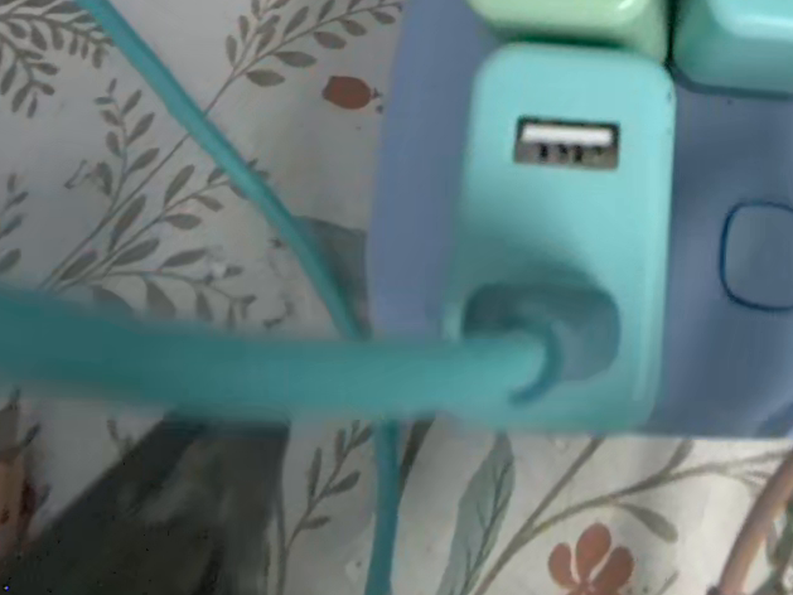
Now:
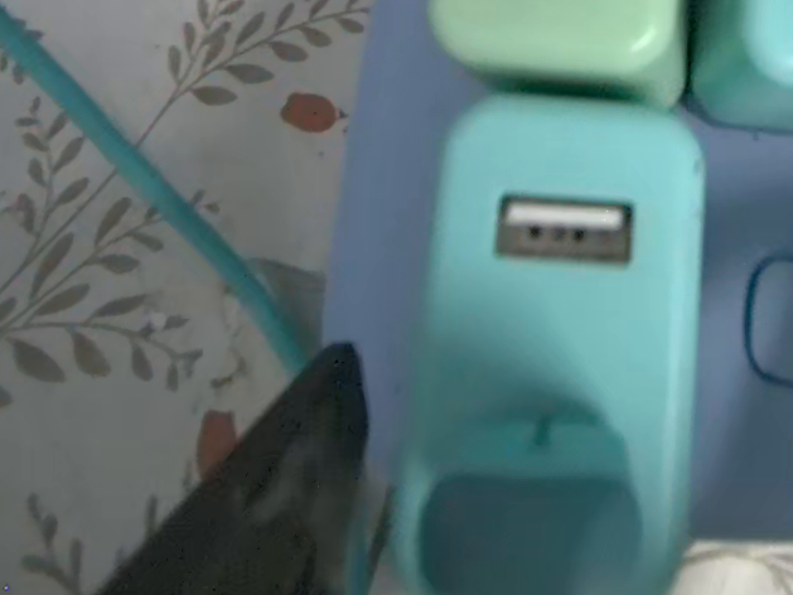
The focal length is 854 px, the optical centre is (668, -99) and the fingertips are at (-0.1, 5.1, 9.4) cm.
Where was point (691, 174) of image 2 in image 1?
[665, 102]
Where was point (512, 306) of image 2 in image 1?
[526, 199]
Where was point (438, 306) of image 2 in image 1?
[469, 197]
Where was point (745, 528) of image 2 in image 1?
[714, 426]
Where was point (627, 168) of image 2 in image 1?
[615, 97]
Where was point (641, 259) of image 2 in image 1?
[625, 166]
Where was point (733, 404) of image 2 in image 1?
[704, 320]
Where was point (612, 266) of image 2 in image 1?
[603, 171]
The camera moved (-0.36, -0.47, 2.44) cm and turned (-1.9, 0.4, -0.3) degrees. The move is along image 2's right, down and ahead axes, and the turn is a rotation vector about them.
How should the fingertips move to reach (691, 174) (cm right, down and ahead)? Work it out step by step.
In image 1: (665, 102)
Lens distortion: small
With the camera's turn undone = (665, 102) rotated by (1.9, -0.4, 0.3) degrees = (658, 72)
Disparity in y = 72 - 174 = -102 px
Pixels from centre = 72 - (-99) = 171 px
Depth = (focal length * move down - pixels from centre * move ahead) / disparity = (854 * (-0.47) - 171 * 2.44) / (-102) = (-401.38 - 417.24) / (-102) = -818.62 / (-102) = 8.0 cm
Right of the camera ≈ 0.2 cm
Down from the camera ≈ 2.4 cm
Offset = (right, down, depth) - fingertips = (0.2, 2.4, 8.0) - (-0.1, 5.1, 9.4) = (0.3, -2.7, -1.4) cm
Is that point where the fingertips would close? no
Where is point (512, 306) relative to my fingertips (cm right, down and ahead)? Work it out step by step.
In image 1: (526, 199)
Lens distortion: small
With the camera's turn undone = (526, 199) rotated by (1.9, -0.4, 0.3) degrees = (520, 167)
Disparity in y = 167 - 306 = -139 px
Pixels from centre = 167 - (-99) = 266 px
Depth = (focal length * move down - pixels from centre * move ahead) / disparity = (854 * (-0.47) - 266 * 2.44) / (-139) = (-401.38 - 649.04) / (-139) = -1050.42 / (-139) = 7.6 cm
Right of the camera ≈ -1.4 cm
Down from the camera ≈ 3.4 cm
Offset = (right, down, depth) - fingertips = (-1.4, 3.4, 7.6) - (-0.1, 5.1, 9.4) = (-1.3, -1.7, -1.8) cm
Is that point where the fingertips would close? no
